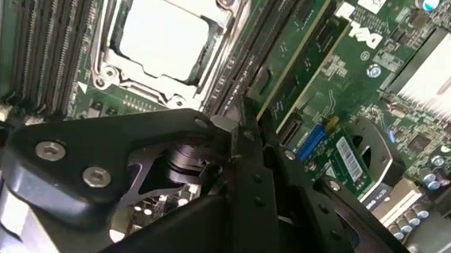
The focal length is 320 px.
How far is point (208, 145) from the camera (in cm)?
11.8
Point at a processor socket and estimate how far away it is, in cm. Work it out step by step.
Pixel: (174, 18)
Opposite edges: (103, 12), (234, 44)
Span in the image = √((234 - 103)² + (44 - 12)²) = 135 px
True span ≈ 7.6 cm
Distance = focal length × true span / span in the image = 320 × 7.6 / 135 = 18.0 cm
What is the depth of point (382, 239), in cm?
10.1
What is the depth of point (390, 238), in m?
0.104
